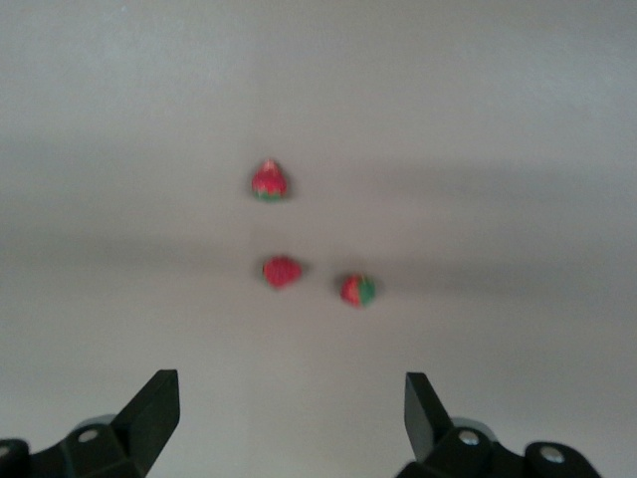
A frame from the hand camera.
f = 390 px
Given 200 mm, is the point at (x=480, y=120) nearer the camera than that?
no
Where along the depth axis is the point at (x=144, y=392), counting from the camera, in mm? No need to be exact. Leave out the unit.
129
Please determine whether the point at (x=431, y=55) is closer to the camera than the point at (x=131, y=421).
no
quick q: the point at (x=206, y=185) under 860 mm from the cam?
yes
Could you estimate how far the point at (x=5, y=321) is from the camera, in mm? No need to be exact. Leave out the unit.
419
